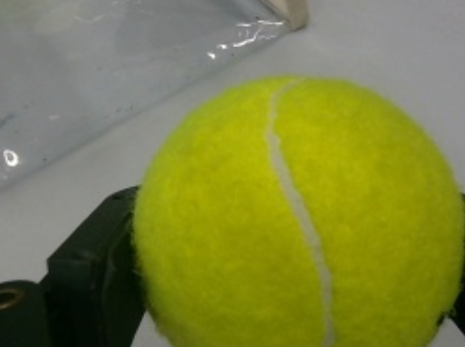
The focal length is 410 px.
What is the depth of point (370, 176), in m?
0.065
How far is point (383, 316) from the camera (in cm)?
6.5
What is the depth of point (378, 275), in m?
0.064
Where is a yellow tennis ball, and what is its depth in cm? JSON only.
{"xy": [299, 219], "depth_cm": 6.2}
